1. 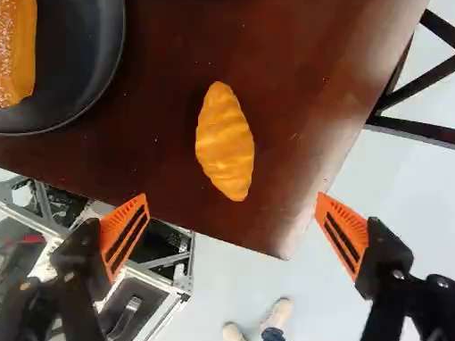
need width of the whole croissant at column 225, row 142 0.066 meters.
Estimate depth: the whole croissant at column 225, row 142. 0.227 meters.
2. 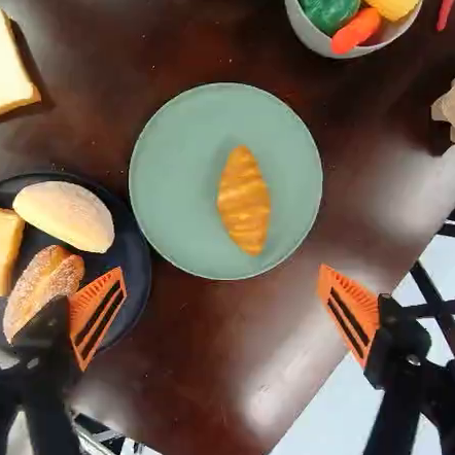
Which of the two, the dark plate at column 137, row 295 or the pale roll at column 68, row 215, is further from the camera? The dark plate.
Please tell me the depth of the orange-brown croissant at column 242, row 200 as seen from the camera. 0.308 meters.
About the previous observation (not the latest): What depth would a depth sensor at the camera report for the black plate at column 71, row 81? 0.237 meters.
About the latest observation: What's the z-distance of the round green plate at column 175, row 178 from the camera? 0.320 meters.
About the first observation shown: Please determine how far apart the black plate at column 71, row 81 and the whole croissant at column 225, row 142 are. 0.187 meters.
